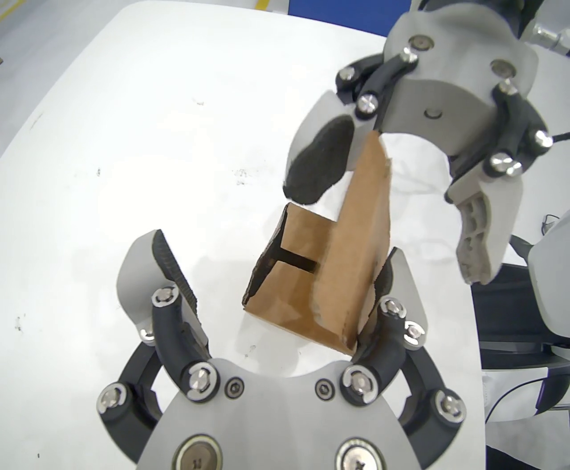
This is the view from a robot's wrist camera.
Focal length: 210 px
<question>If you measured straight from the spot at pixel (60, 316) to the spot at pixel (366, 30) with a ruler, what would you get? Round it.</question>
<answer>51 in.</answer>
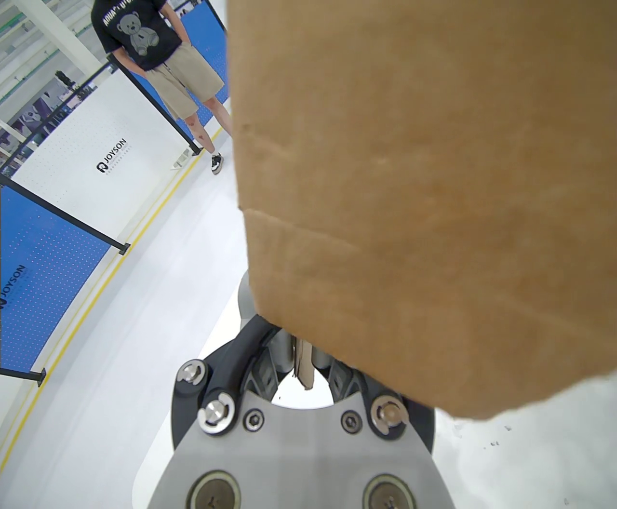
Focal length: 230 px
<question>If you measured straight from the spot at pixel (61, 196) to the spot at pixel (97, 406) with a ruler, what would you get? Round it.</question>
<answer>67 in.</answer>
